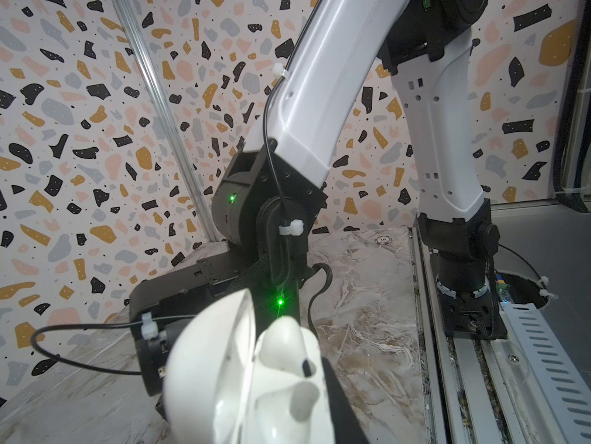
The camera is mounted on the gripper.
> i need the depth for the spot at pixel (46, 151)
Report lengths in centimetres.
55 cm
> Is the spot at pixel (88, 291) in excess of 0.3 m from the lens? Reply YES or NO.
YES
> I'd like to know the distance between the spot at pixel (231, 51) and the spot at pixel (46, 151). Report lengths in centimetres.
52 cm
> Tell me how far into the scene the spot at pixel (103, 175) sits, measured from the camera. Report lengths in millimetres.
651 mm
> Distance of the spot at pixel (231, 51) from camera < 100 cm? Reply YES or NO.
YES
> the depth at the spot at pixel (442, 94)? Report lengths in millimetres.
261 mm
